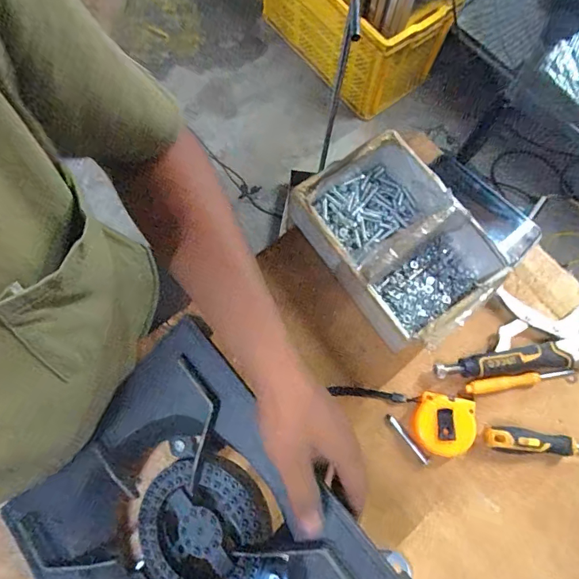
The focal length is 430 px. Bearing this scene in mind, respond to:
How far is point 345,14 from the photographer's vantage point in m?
1.279

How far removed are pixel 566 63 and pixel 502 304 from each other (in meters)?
1.251

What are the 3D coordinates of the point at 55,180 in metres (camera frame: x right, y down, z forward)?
(-0.130, -0.061, 0.239)

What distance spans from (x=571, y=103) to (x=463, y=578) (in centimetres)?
146.2

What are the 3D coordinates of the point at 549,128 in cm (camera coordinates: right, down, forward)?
(85.9, -53.2, 141.5)

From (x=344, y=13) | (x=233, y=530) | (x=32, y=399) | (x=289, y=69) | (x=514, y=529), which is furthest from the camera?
(x=289, y=69)

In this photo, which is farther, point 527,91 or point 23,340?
point 527,91

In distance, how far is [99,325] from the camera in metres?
0.322

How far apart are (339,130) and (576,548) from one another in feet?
4.632

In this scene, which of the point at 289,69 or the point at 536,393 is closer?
the point at 536,393

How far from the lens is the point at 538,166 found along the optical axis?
148.0 centimetres

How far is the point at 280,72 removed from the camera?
5.290 feet

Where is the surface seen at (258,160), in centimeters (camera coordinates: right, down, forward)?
(-11.4, -47.5, 158.5)

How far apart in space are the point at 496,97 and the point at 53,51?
1567 mm

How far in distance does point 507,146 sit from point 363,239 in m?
1.276

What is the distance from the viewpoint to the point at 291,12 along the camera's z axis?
1.494 m

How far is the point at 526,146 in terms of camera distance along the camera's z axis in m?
1.479

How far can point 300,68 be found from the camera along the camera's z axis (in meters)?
1.609

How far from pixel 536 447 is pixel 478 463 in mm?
63

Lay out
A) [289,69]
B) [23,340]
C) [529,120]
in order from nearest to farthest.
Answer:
[23,340], [529,120], [289,69]

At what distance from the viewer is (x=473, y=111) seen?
1.524m

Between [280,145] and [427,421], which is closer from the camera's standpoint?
[427,421]

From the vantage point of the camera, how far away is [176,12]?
5.330 ft
